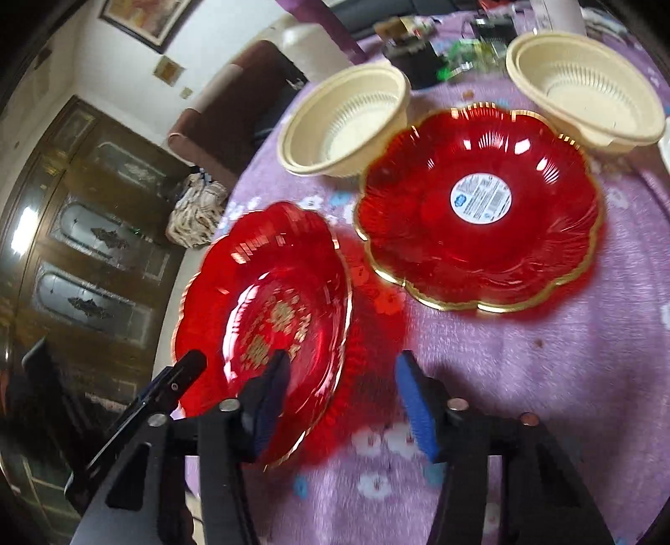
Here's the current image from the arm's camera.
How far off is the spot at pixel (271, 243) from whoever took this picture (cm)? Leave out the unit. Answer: 20.9
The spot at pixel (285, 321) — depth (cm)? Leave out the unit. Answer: 20.5
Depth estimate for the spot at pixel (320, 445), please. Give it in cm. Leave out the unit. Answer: 15.1
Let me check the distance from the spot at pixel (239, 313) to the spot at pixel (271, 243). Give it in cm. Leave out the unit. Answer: 8.0
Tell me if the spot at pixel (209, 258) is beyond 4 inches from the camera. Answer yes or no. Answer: yes
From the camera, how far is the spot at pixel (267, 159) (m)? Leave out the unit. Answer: 0.321
